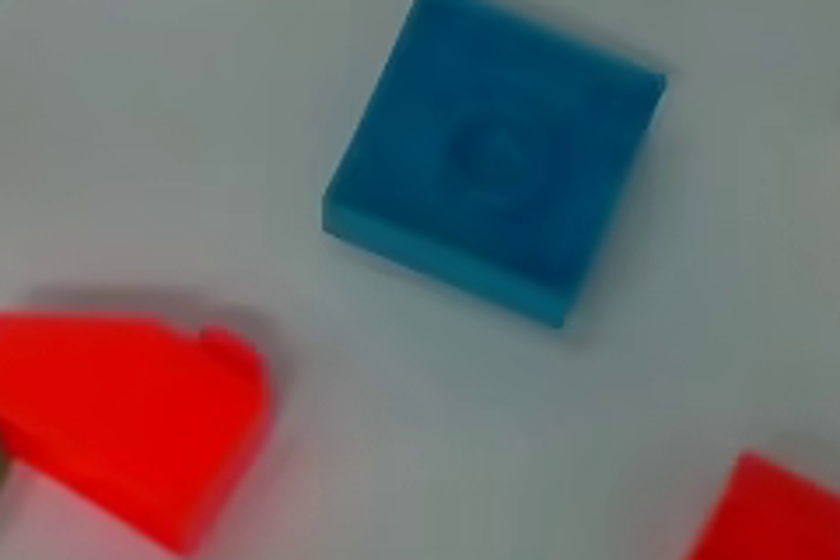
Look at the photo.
2 cm wide hole, the blue block @ <488, 159> pass or not
=> No
